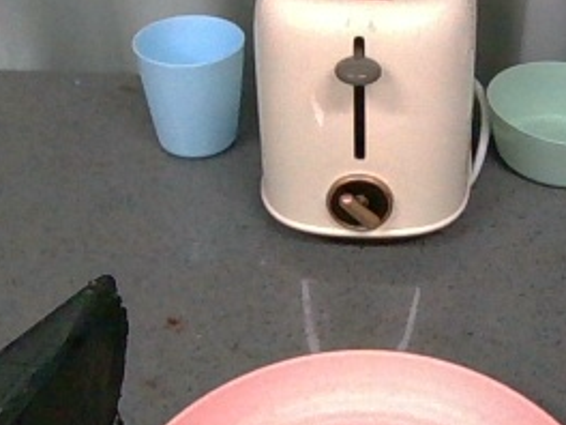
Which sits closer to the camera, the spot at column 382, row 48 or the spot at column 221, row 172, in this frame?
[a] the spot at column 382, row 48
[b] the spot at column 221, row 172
a
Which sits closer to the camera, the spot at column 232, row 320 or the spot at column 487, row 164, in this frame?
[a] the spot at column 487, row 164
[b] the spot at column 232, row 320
b
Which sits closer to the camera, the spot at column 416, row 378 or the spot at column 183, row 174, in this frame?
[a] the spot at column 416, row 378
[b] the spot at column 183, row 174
a
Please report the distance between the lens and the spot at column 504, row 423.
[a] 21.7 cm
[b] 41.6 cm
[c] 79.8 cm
b
